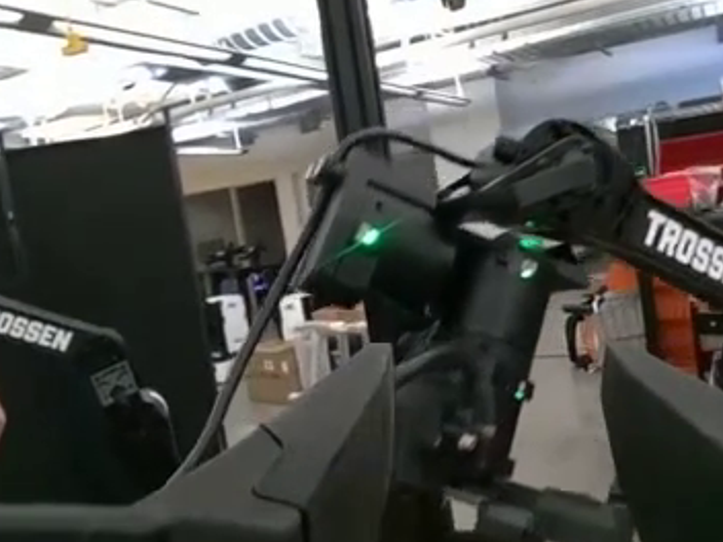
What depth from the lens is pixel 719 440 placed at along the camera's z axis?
0.221 ft

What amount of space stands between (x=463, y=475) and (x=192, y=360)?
1.830 meters

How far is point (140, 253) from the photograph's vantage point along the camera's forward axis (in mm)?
2039

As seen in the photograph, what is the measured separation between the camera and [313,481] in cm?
6.3

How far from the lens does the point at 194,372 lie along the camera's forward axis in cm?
203.1

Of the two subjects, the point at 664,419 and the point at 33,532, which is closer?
the point at 33,532

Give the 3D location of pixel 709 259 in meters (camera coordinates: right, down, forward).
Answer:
(0.209, -0.007, 0.377)

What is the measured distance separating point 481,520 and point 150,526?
0.908 feet

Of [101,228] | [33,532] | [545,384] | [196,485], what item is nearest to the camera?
[33,532]

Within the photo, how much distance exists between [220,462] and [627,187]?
334 mm

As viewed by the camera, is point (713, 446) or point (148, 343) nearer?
point (713, 446)

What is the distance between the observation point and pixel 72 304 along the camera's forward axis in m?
2.104

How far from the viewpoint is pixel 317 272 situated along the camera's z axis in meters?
0.313

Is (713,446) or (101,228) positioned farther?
(101,228)

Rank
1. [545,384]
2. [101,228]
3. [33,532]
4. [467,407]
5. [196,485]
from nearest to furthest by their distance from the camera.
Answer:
[33,532] < [196,485] < [467,407] < [101,228] < [545,384]

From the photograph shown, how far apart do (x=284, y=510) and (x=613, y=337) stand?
8.982ft

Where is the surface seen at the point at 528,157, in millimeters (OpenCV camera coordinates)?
(86, -58, 333)

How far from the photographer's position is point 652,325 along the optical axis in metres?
2.320

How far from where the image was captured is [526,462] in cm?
311.9

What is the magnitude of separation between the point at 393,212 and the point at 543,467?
297.7 centimetres

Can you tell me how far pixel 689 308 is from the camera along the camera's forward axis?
2110mm

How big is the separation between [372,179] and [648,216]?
16.3 cm

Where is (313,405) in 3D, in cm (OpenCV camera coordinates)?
(-0.6, 1.6, 8.1)
